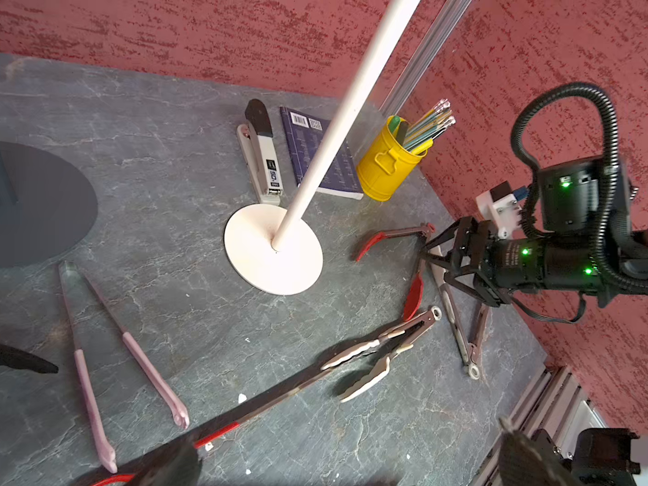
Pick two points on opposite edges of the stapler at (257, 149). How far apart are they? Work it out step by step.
Real span ≈ 14.7 cm
Opposite edges: (248, 102), (268, 203)
Apparent span = √((268 - 248)² + (203 - 102)²) = 103 px
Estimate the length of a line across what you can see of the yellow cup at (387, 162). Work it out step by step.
Real span ≈ 8.3 cm
Opposite edges: (369, 148), (406, 177)
Apparent span = √((406 - 369)² + (177 - 148)²) = 47 px
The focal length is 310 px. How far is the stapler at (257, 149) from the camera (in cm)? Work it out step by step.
Depth = focal length × real span / apparent span = 310 × 14.7 / 103 = 44.2 cm
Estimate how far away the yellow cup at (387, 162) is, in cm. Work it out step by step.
Depth = focal length × real span / apparent span = 310 × 8.3 / 47 = 54.7 cm
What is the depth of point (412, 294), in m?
0.515
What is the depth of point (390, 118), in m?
0.549
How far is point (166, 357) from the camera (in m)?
0.304
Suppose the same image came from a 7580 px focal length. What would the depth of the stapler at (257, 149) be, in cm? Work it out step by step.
Depth = focal length × real span / apparent span = 7580 × 14.7 / 103 = 1081.8 cm
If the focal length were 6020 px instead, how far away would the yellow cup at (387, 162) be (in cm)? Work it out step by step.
Depth = focal length × real span / apparent span = 6020 × 8.3 / 47 = 1063.1 cm
